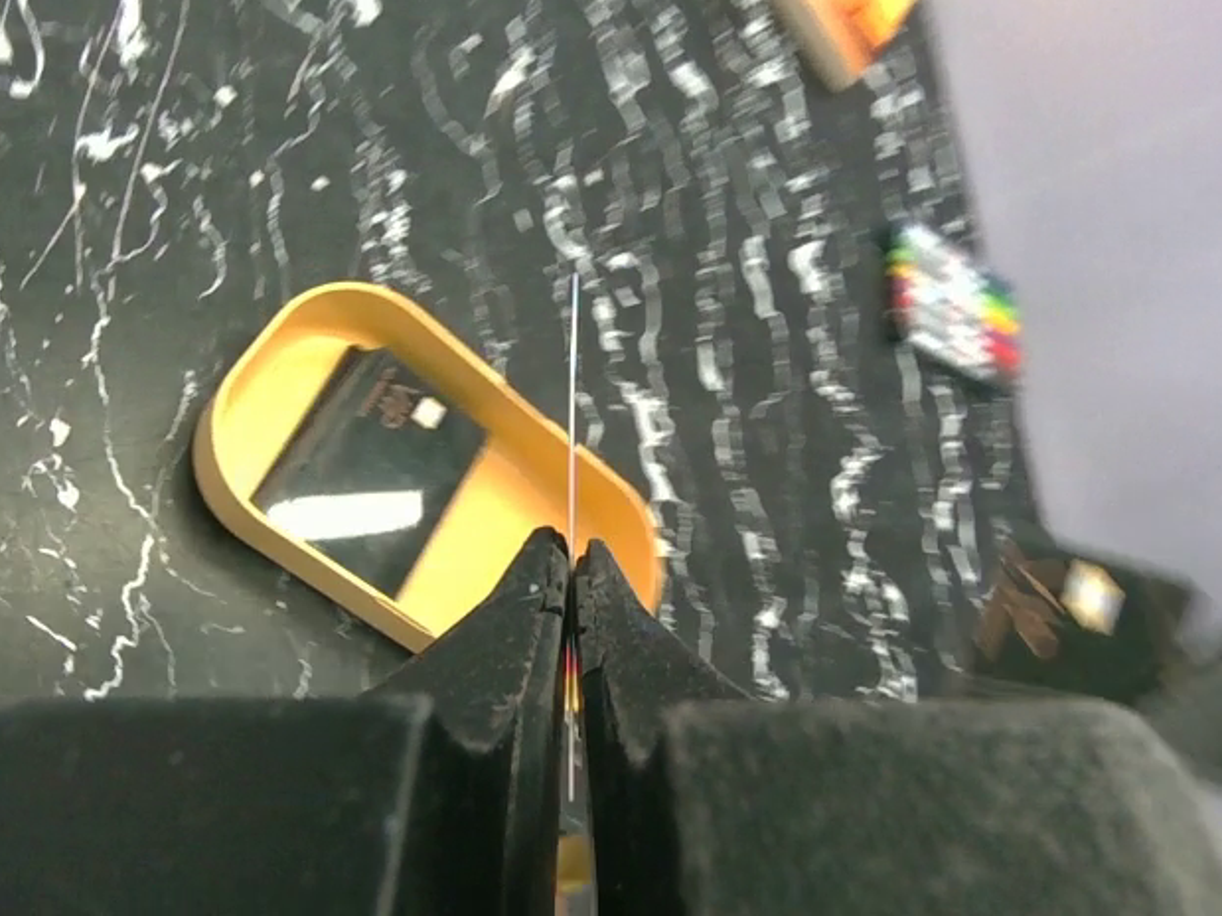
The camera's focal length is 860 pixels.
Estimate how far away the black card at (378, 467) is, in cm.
32.5
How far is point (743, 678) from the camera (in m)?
0.445
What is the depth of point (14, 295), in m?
0.286
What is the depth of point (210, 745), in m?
0.033
